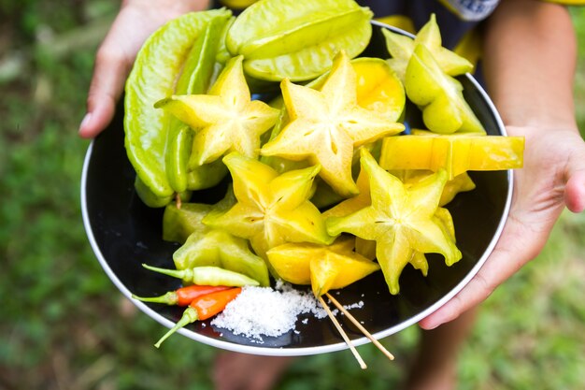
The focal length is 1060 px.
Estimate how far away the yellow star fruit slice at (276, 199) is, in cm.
57.0
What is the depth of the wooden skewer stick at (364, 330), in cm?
55.7
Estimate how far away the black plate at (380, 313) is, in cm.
59.1
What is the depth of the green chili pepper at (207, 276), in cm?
57.2
